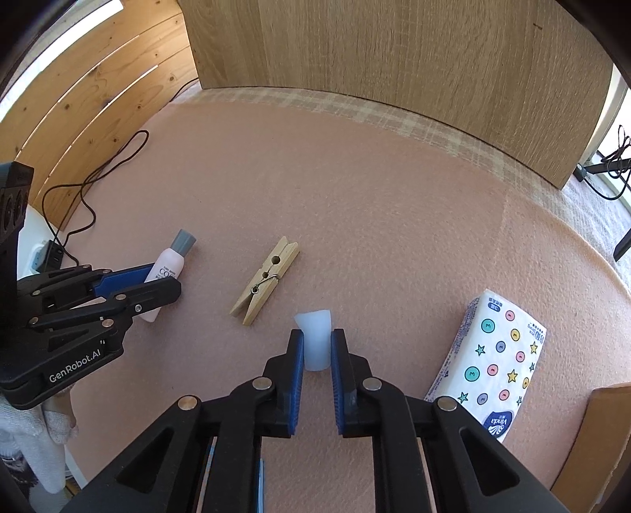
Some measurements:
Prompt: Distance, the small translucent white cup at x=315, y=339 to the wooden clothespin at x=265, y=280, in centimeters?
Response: 4.8 cm

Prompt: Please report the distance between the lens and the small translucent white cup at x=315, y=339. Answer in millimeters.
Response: 118 mm

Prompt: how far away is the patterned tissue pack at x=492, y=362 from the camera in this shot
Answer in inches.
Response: 3.5 in

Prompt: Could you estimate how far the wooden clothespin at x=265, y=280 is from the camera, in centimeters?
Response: 14.2 cm

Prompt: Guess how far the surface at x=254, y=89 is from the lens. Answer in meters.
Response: 0.263 m

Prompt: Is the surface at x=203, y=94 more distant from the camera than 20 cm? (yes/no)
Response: yes

